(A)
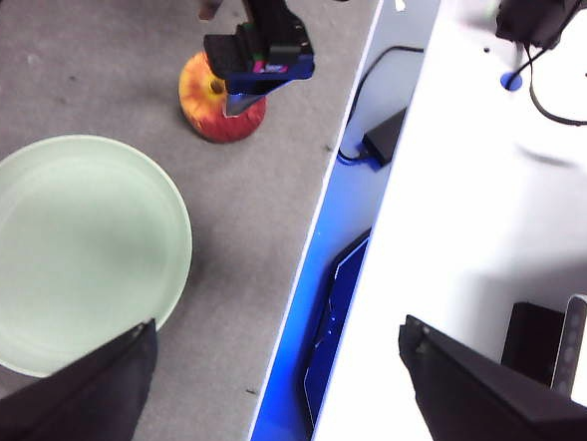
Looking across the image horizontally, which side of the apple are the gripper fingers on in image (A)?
Right
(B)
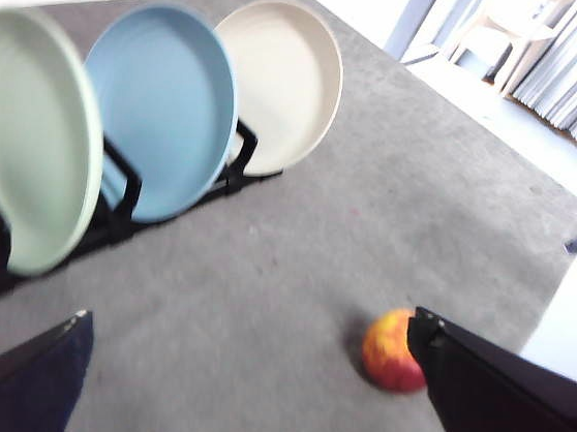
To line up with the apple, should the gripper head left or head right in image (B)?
Right
